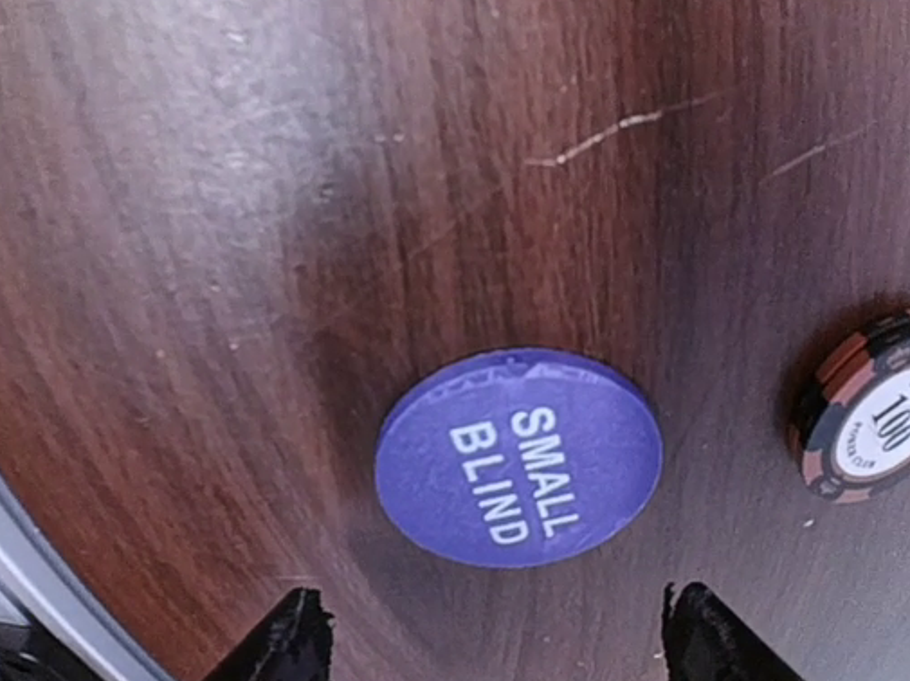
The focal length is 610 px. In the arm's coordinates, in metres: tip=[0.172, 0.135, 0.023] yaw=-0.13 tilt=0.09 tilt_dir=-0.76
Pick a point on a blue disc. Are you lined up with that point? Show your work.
Blue disc: at (519, 454)
Where the gripper would land: (494, 557)
Gap right in the image ≈ 0.005 m
Gap up in the image ≈ 0.026 m
Image right, in the arm's axes = (cos(yaw), sin(yaw)) = (cos(-0.13), sin(-0.13)) = (0.992, -0.130)
Image up, in the arm's axes = (-sin(yaw), cos(yaw)) = (0.130, 0.992)
Move = gap right × image right + gap up × image up = 0.005 × (0.992, -0.130) + 0.026 × (0.130, 0.992) = (0.008, 0.025) m
Goal = tip + move = (0.172, 0.135) + (0.008, 0.025) = (0.180, 0.160) m
Distance to move = √(0.008² + 0.025²) = 0.026 m
Lined up (within 0.02 m)? 0.026 ≥ 0.02, so no
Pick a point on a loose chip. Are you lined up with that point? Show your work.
Loose chip: at (883, 408)
Where the gripper would land: (494, 557)
Gap right in the image ≈ 0.069 m
Gap up in the image ≈ 0.030 m
Image right, in the arm's axes = (cos(yaw), sin(yaw)) = (cos(-0.13), sin(-0.13)) = (0.992, -0.130)
Image up, in the arm's axes = (-sin(yaw), cos(yaw)) = (0.130, 0.992)
Move = gap right × image right + gap up × image up = 0.069 × (0.992, -0.130) + 0.030 × (0.130, 0.992) = (0.072, 0.021) m
Goal = tip + move = (0.172, 0.135) + (0.072, 0.021) = (0.244, 0.156) m
Distance to move = √(0.072² + 0.021²) = 0.075 m
Lined up (within 0.02 m)? 0.075 ≥ 0.02, so no
